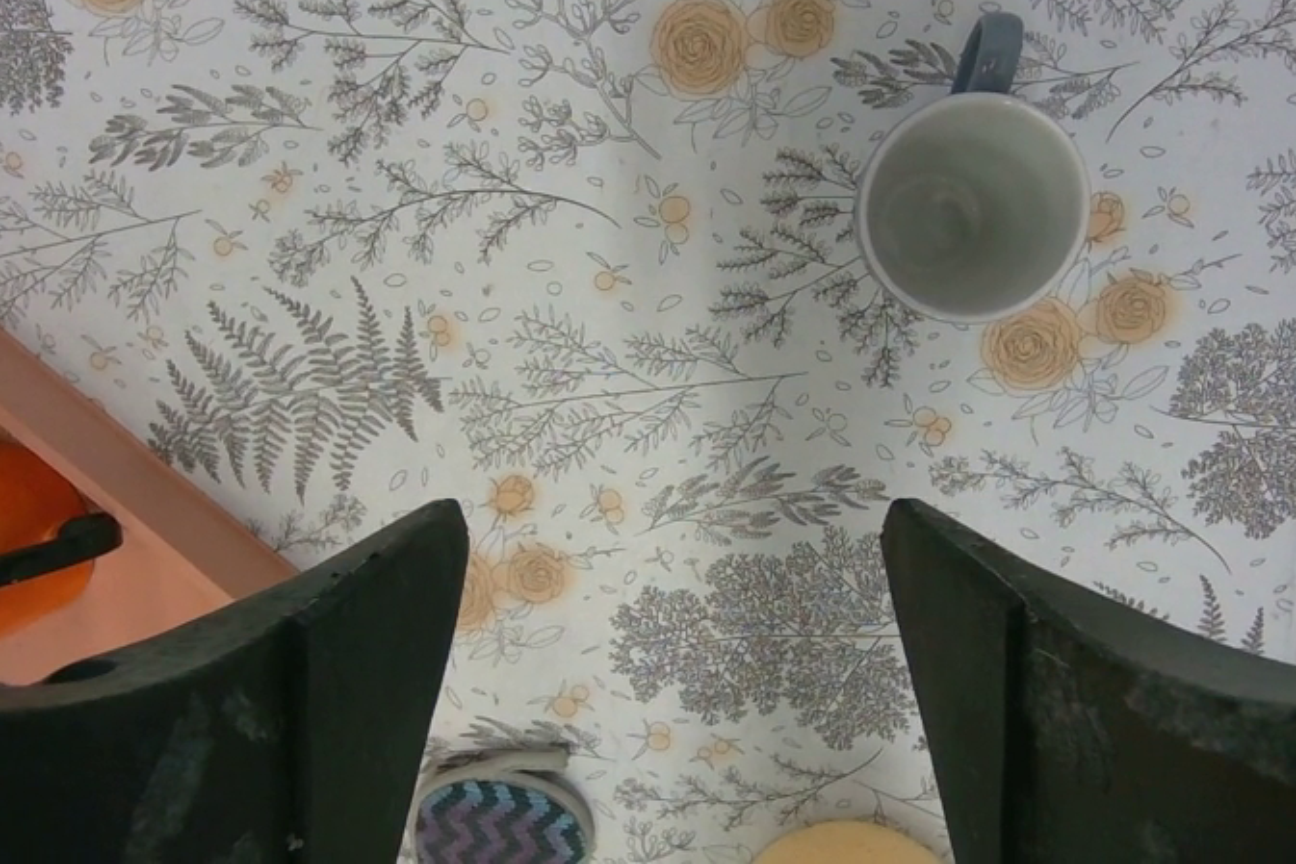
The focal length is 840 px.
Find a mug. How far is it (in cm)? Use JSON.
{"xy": [973, 189], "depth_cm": 31.8}
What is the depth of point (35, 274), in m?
0.39
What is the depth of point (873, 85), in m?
0.33
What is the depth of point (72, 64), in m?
0.37
